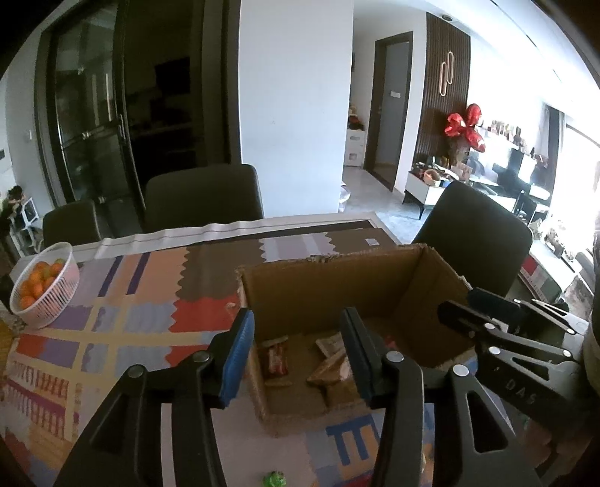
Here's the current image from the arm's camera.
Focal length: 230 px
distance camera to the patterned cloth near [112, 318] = 319 millimetres
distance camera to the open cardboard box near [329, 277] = 251 millimetres
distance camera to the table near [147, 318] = 331 millimetres
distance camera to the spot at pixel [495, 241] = 501 millimetres
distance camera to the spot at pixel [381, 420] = 224 millimetres
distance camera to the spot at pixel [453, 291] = 222 millimetres
